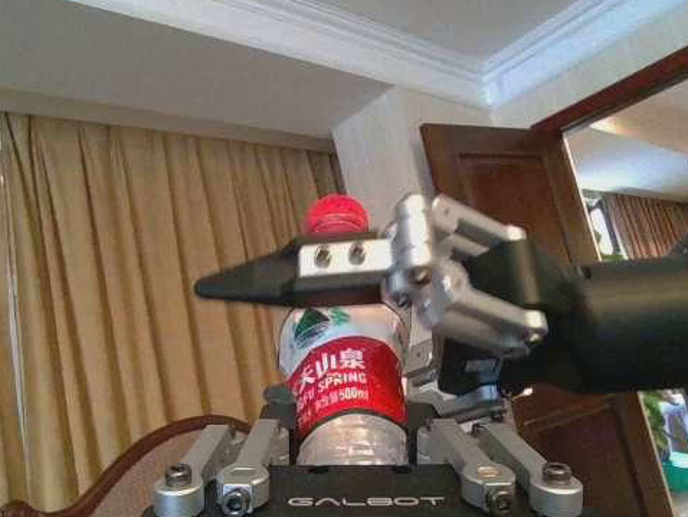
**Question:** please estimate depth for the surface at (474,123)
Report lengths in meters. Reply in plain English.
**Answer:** That's 2.75 m.

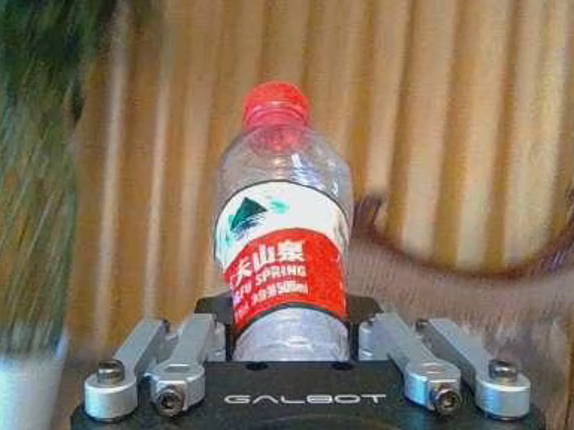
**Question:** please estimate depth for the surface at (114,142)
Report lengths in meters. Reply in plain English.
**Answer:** That's 2.04 m.

